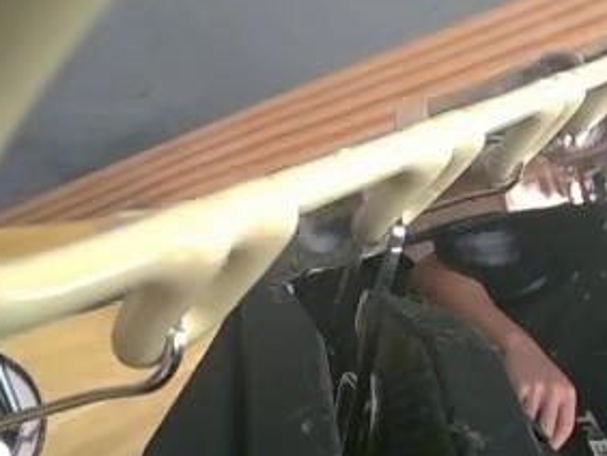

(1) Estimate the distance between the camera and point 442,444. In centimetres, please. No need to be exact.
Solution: about 7 cm
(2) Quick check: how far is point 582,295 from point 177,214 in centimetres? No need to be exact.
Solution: about 103 cm
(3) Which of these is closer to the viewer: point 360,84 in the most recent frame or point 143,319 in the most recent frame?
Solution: point 143,319 in the most recent frame
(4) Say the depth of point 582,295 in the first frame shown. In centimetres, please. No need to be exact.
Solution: about 104 cm
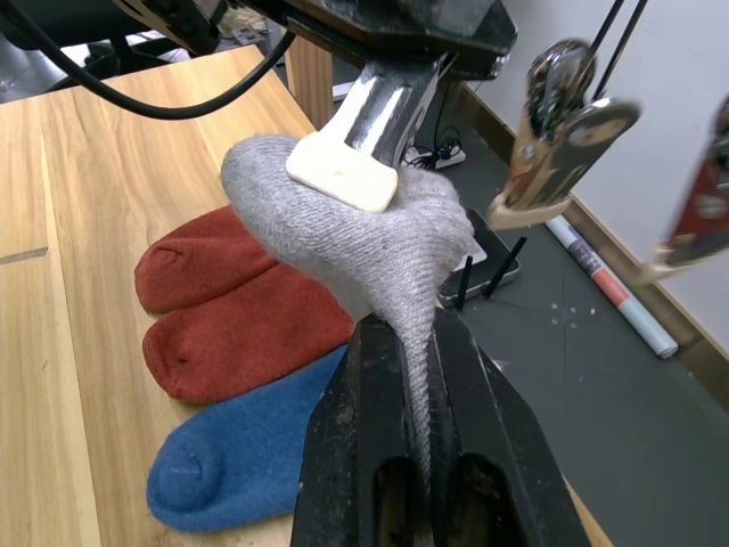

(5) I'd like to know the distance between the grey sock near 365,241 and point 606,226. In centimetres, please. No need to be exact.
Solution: about 125 cm
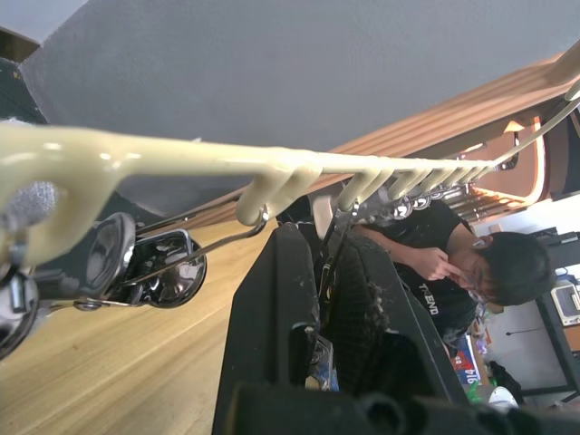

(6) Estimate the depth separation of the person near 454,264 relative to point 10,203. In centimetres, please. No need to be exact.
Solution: about 89 cm
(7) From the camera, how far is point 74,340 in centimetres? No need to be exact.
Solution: about 27 cm
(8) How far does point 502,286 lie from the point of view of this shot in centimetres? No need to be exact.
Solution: about 87 cm
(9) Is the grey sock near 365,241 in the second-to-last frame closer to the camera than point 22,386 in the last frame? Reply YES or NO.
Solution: YES
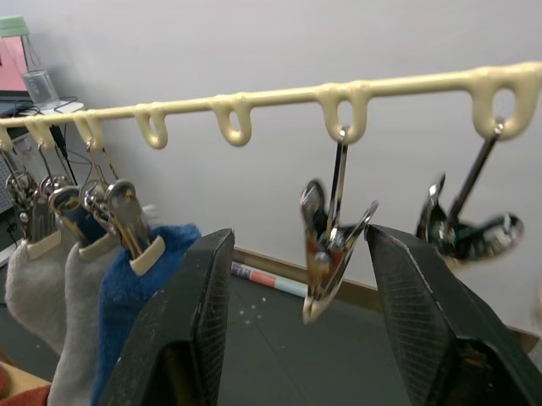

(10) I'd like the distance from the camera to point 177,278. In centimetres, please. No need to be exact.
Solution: about 7 cm
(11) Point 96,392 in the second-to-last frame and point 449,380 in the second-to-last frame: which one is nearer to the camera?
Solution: point 449,380 in the second-to-last frame
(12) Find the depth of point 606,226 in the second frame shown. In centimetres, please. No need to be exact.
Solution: about 116 cm
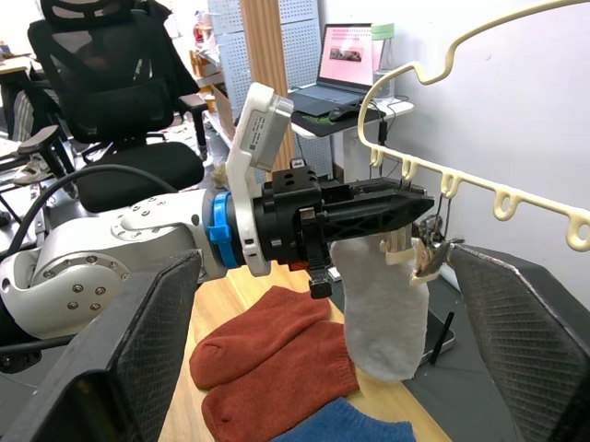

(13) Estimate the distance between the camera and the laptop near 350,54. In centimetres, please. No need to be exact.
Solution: about 135 cm
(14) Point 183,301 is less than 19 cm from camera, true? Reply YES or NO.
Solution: YES
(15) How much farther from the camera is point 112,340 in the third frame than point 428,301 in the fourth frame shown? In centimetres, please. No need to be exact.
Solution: 23 cm
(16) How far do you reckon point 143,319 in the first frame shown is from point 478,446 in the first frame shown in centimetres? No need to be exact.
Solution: about 3 cm
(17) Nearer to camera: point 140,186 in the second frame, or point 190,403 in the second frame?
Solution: point 190,403 in the second frame
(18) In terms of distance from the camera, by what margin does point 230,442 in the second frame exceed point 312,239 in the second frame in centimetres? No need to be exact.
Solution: about 16 cm
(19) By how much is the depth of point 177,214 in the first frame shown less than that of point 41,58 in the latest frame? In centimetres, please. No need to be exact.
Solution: 130 cm
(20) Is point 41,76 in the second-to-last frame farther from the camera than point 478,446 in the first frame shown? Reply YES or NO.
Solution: YES
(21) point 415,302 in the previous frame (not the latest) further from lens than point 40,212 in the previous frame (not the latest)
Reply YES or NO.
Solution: NO
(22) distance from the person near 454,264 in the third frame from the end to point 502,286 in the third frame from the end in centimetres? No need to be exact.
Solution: about 13 cm
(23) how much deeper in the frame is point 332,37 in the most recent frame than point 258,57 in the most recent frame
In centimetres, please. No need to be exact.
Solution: about 88 cm
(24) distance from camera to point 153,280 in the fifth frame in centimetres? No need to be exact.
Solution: about 8 cm
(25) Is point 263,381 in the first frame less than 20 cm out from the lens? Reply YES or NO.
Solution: YES
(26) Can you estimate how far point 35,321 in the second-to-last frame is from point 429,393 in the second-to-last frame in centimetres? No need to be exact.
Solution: about 24 cm
